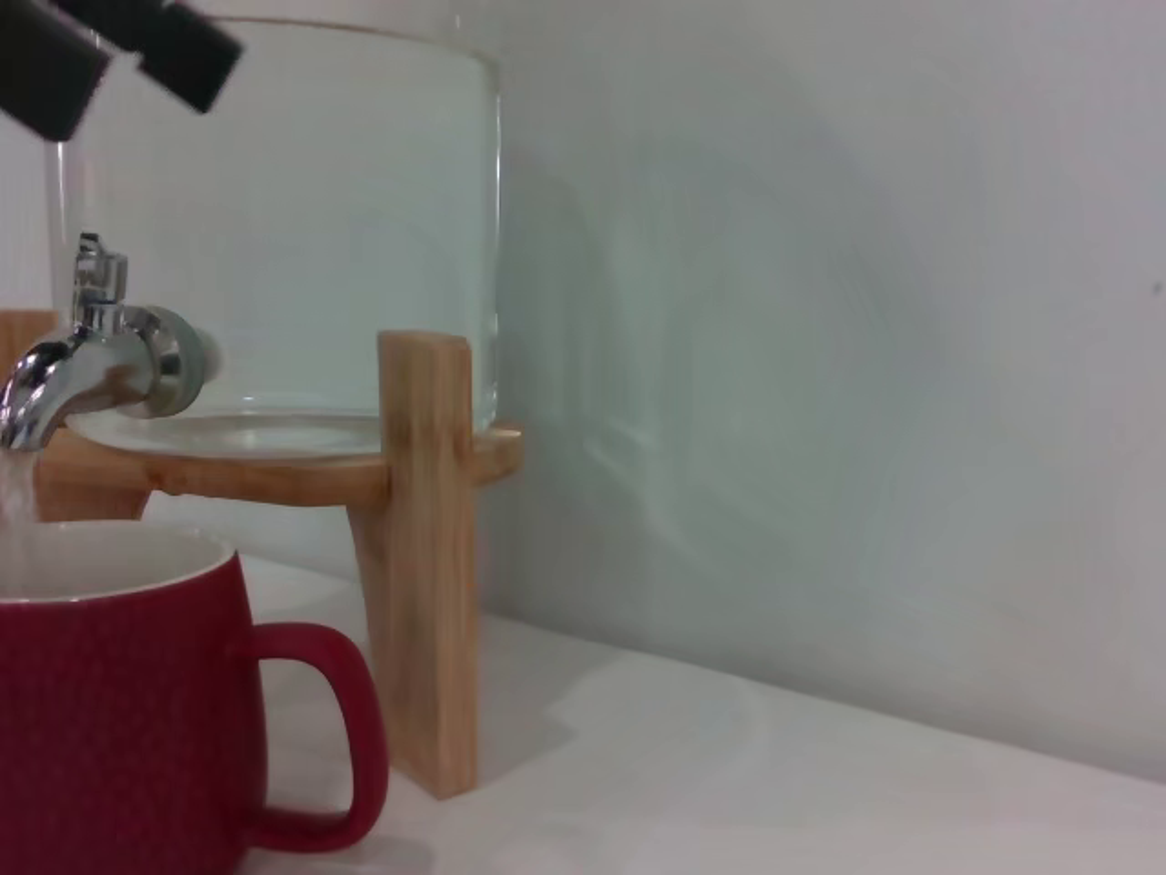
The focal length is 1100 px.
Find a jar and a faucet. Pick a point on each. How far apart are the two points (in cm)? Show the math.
Jar: at (310, 217), depth ≈ 33.8 cm
Faucet: at (135, 360), depth ≈ 32.0 cm
Gap in the image plane ≈ 6.4 cm
Depth gap = 33.8 - 32.0 = 1.8 cm
Distance = √(gap in the image plane² + depth gap²) = √(6.4² + 1.8²) = 6.6 cm
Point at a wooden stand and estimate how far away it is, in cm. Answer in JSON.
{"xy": [407, 496], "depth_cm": 33.9}
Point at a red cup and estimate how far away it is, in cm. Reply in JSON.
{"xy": [132, 646], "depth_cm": 25.7}
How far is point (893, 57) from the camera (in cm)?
39.0
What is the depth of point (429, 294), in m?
0.36
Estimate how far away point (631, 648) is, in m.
0.49
